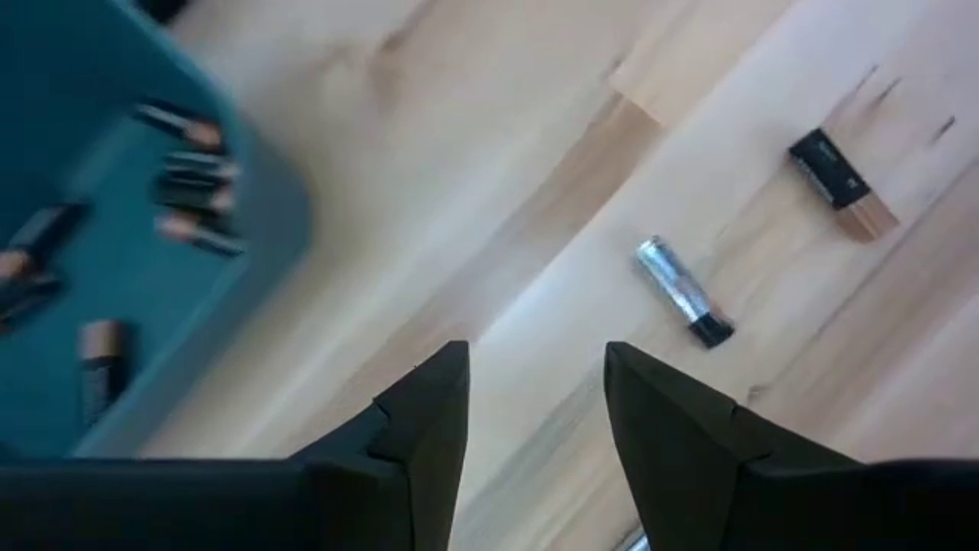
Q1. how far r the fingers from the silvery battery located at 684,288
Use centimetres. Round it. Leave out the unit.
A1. 12

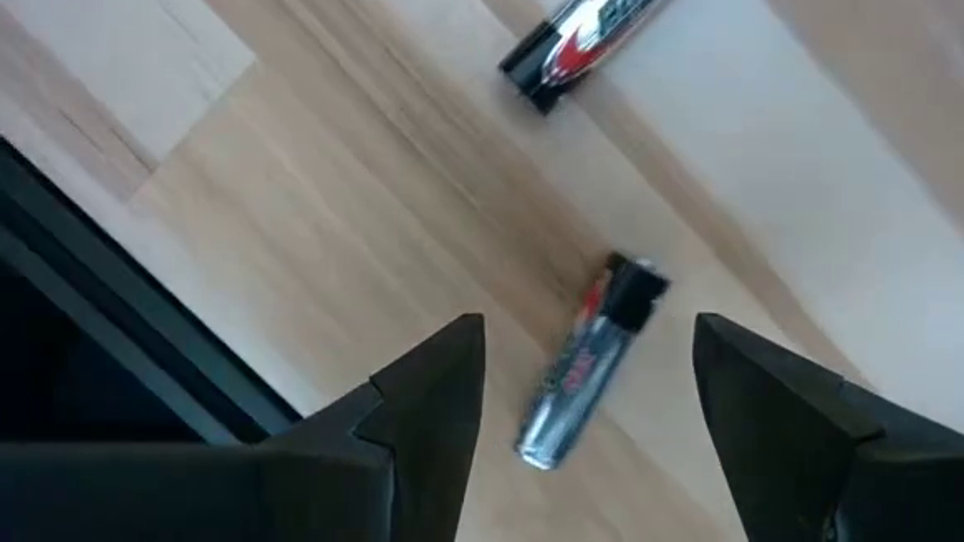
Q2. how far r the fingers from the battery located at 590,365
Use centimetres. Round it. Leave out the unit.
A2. 1

